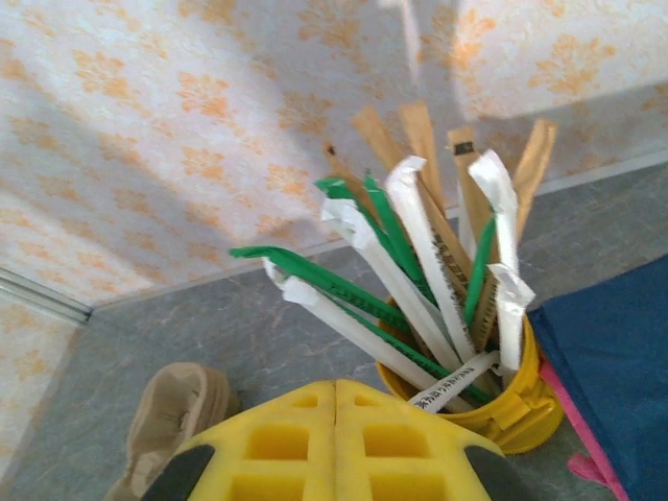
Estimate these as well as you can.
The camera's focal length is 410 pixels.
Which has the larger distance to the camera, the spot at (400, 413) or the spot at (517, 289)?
the spot at (517, 289)
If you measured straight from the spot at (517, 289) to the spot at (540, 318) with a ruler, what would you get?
11.6 cm
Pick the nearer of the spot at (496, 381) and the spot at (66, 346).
the spot at (496, 381)
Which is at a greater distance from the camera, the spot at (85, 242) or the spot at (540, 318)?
the spot at (85, 242)
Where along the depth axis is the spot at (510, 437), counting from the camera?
23.2 cm
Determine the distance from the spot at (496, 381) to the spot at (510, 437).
3.9 cm
